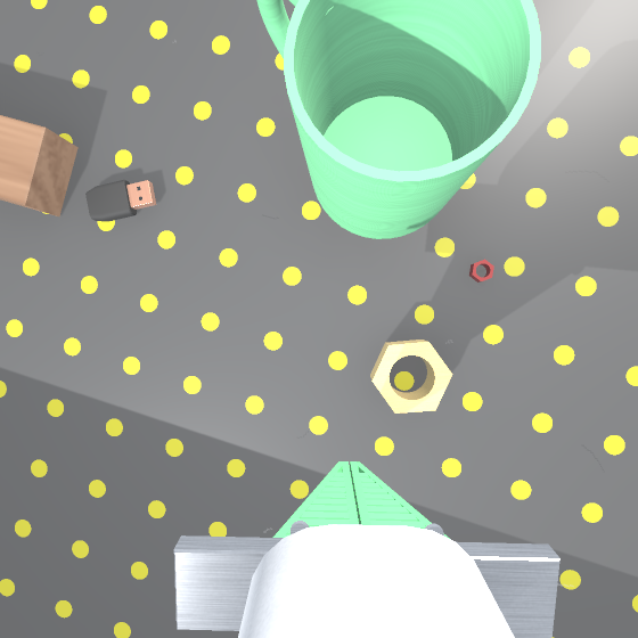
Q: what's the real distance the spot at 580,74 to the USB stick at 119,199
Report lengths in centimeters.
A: Approximately 23.8 cm.
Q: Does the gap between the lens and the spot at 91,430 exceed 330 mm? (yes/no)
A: No.
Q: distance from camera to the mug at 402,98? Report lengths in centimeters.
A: Approximately 18.4 cm.
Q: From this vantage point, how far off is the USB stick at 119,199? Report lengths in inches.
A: Approximately 7.6 in.
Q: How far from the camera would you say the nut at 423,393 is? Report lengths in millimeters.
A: Approximately 178 mm.
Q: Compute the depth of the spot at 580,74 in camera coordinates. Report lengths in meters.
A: Approximately 0.181 m.
